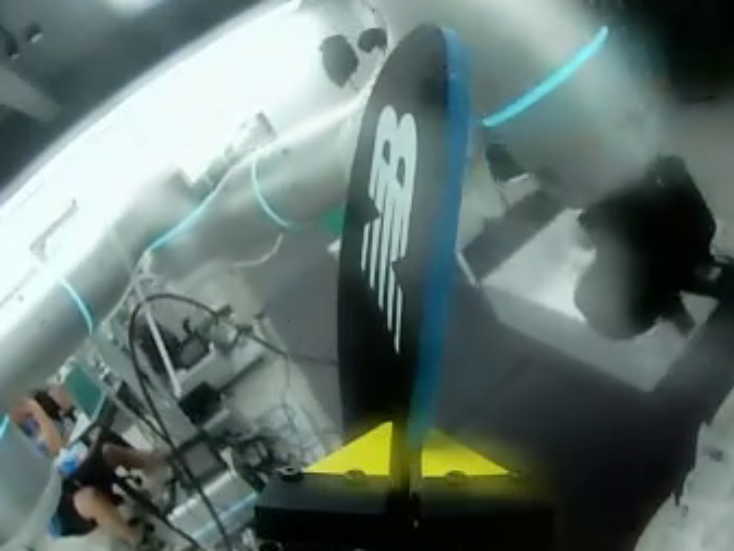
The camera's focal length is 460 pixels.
What's the depth of the spot at pixel x=591, y=205 in this frame in m? About 0.25 m.
What is the distance between the camera and the spot at pixel x=504, y=16 in m? 0.19 m.
Which object, the spot at pixel x=719, y=375 or the spot at pixel x=208, y=140, has more distance to the camera? The more distant is the spot at pixel x=208, y=140.
Find the distance between the spot at pixel x=262, y=83 and the camera. Report lengths in m. It's 4.28 m away.
Which of the spot at pixel x=669, y=42 and the spot at pixel x=234, y=491 is at the greater distance from the camera? The spot at pixel x=669, y=42 sits farther back.
